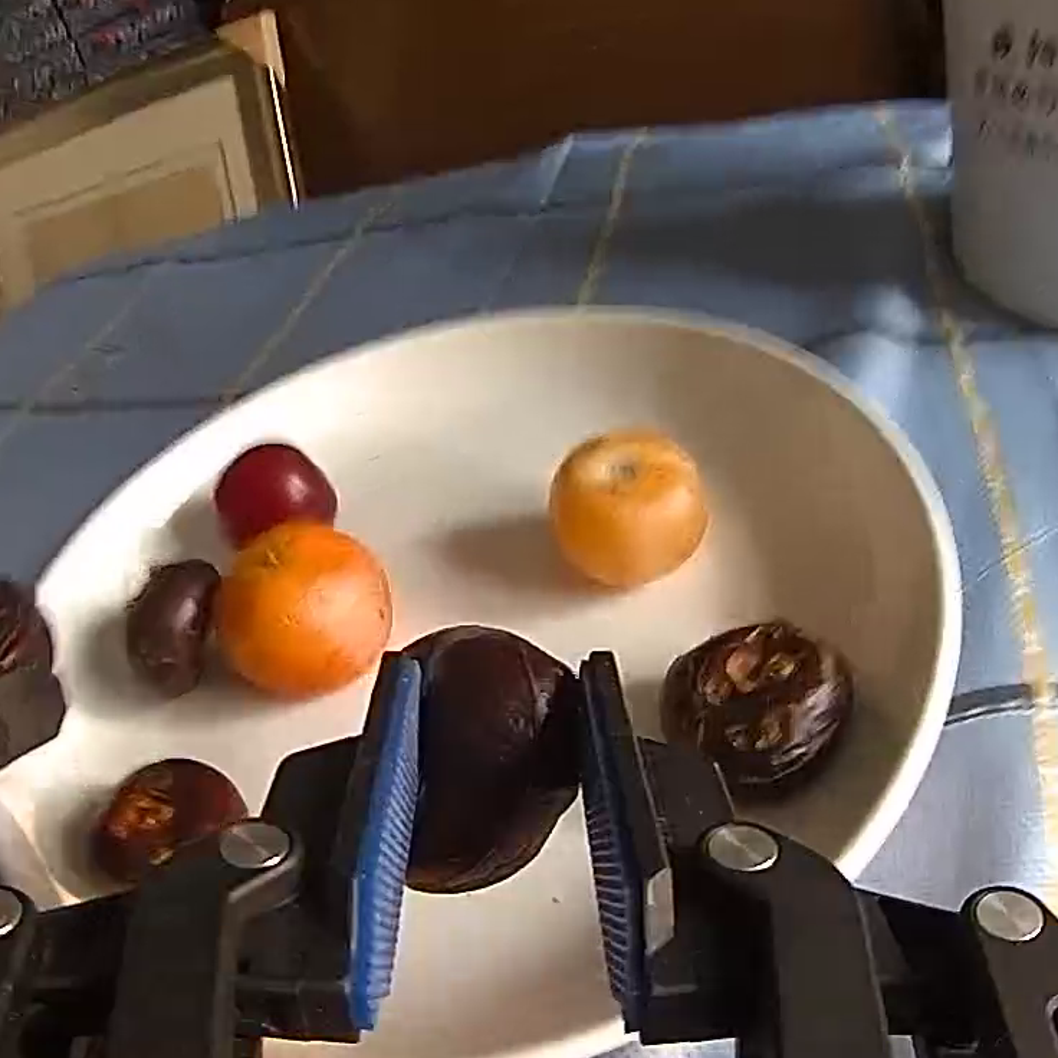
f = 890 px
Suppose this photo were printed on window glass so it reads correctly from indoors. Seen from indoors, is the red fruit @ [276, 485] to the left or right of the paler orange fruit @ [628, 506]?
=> left
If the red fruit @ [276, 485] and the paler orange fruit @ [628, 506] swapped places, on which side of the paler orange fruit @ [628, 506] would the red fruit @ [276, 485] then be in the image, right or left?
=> right
